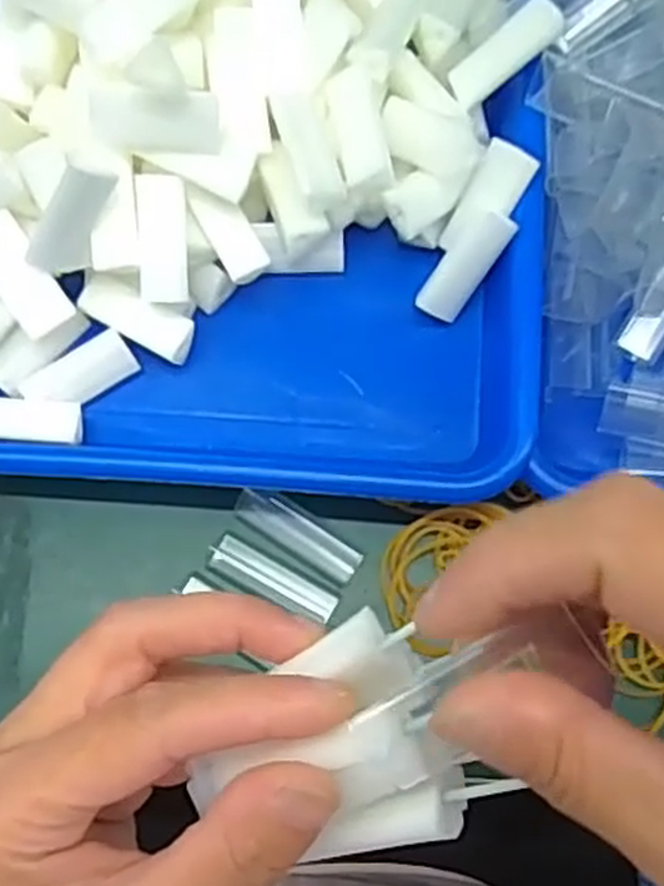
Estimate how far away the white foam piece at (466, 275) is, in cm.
36.0
